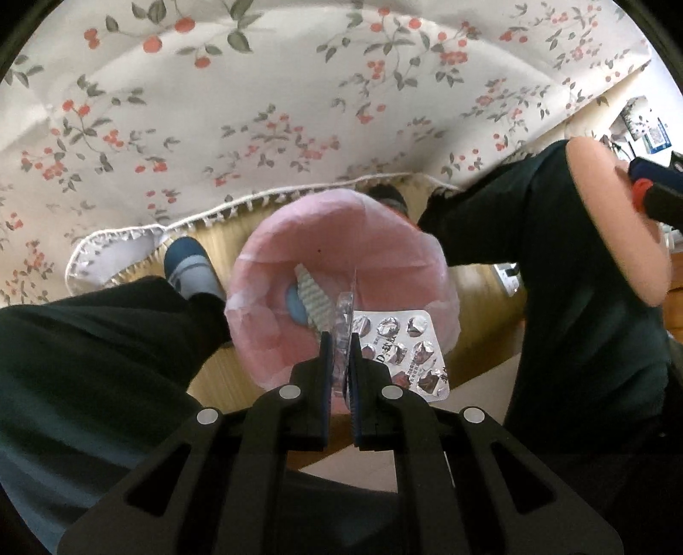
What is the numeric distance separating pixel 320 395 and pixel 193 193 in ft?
0.937

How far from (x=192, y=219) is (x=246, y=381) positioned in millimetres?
405

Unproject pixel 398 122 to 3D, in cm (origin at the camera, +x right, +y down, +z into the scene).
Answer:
(6.5, -17.1, 24.3)

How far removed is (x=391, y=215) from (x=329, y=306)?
0.876ft

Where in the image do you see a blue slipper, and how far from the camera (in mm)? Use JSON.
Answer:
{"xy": [188, 265], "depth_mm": 486}

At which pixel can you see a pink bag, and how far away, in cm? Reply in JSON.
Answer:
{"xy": [299, 239], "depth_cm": 40.4}

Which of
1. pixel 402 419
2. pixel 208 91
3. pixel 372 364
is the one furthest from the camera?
pixel 208 91

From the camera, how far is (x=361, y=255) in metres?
0.469

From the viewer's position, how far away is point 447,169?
371 millimetres

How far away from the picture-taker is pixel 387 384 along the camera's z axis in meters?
0.086

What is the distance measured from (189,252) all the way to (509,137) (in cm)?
62.5

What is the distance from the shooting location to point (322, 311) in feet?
1.835

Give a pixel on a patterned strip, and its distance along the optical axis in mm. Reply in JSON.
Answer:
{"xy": [314, 295], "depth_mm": 542}

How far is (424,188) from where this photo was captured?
437mm

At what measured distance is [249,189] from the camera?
0.314 meters

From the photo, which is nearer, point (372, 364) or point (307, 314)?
point (372, 364)

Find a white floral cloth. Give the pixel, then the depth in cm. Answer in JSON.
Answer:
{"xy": [299, 107], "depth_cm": 18.6}

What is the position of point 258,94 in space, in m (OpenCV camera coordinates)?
(-0.060, -0.140, 0.155)

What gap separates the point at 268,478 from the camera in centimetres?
4.4

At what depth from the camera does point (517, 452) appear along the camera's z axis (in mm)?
45

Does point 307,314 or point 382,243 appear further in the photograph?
point 307,314
